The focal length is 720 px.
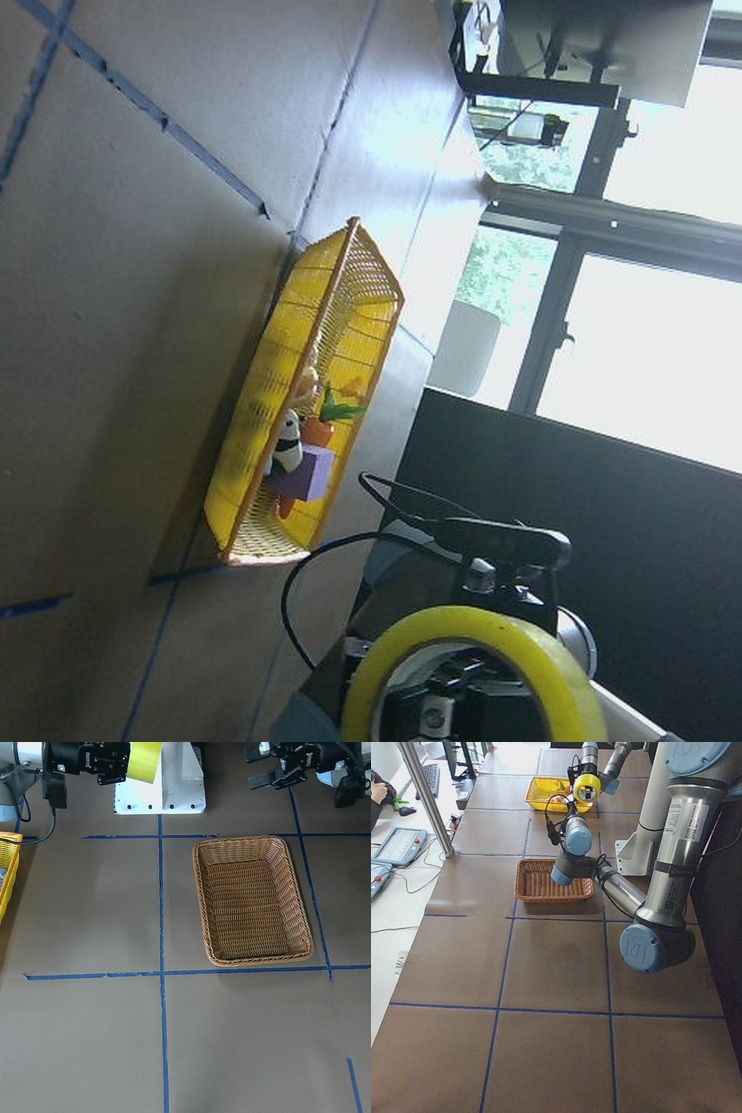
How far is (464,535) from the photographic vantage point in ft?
1.666

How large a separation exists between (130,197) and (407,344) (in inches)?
32.96

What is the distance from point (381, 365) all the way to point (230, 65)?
500 mm

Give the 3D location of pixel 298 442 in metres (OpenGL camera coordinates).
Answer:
(-0.084, -0.083, -0.821)

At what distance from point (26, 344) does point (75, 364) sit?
2.03 inches

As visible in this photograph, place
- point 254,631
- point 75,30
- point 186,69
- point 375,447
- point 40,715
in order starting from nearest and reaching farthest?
point 75,30 < point 186,69 < point 40,715 < point 254,631 < point 375,447

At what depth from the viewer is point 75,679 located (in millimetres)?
631

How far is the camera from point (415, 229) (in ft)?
3.883

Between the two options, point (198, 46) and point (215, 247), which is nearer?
point (198, 46)

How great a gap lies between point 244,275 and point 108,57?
0.273m

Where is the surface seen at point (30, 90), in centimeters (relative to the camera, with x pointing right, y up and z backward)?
(-20.6, 17.0, -42.6)

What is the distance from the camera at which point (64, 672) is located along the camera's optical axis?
2.015 ft

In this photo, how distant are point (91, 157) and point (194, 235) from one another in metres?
0.145

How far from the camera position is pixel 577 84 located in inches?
51.38

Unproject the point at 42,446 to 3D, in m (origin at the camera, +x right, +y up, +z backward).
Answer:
(-0.240, -0.055, -0.515)

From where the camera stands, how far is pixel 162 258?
58.9 cm

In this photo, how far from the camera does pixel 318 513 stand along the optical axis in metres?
0.965

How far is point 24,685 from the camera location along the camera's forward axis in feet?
1.860

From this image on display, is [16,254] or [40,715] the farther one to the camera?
[40,715]

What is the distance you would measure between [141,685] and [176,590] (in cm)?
10.3

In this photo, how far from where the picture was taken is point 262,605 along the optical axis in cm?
100.8

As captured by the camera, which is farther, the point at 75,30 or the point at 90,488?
the point at 90,488

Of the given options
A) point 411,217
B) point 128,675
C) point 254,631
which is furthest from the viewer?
point 411,217
